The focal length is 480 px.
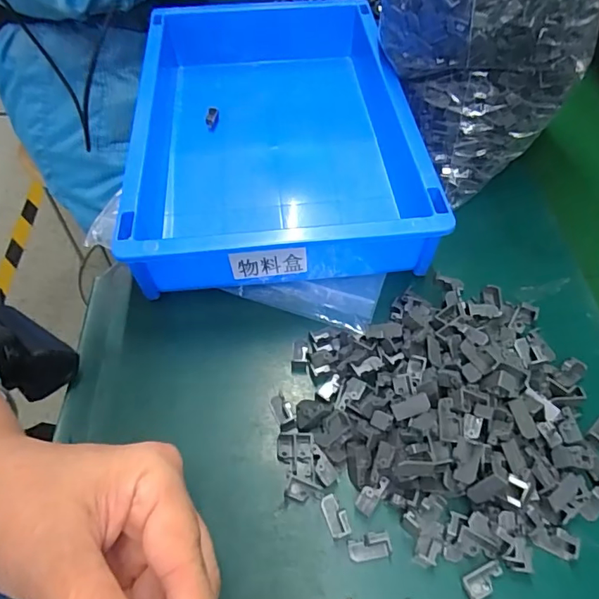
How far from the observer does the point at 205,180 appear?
1.359ft

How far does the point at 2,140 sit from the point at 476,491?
5.937ft

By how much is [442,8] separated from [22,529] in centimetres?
35.3

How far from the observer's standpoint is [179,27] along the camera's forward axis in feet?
1.499

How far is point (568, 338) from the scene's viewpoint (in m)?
0.325

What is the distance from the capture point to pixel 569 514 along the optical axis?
0.260m

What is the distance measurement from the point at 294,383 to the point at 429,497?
10.1 cm

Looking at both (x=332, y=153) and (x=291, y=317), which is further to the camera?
(x=332, y=153)

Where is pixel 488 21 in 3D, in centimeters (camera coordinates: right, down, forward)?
(12.3, -18.3, 30.4)

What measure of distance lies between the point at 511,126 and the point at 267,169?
0.198 m

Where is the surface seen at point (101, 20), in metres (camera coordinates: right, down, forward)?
(-0.256, -0.360, 0.599)

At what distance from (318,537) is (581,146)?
427mm

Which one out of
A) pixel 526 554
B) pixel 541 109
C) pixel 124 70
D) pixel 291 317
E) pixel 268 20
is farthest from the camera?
pixel 124 70

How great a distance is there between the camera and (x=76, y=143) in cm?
66.2

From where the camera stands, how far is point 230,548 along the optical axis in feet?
0.855

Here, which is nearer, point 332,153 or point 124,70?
point 332,153

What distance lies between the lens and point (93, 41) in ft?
1.962

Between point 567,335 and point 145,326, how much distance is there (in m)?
0.286

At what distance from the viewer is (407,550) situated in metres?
0.260

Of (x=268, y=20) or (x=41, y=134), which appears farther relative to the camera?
(x=41, y=134)

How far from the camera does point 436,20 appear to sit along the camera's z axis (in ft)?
1.027

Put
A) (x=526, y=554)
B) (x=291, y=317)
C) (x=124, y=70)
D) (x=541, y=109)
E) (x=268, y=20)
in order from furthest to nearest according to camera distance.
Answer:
(x=124, y=70) → (x=268, y=20) → (x=541, y=109) → (x=291, y=317) → (x=526, y=554)

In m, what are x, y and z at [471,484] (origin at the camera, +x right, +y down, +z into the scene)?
(0.088, 0.094, 0.254)
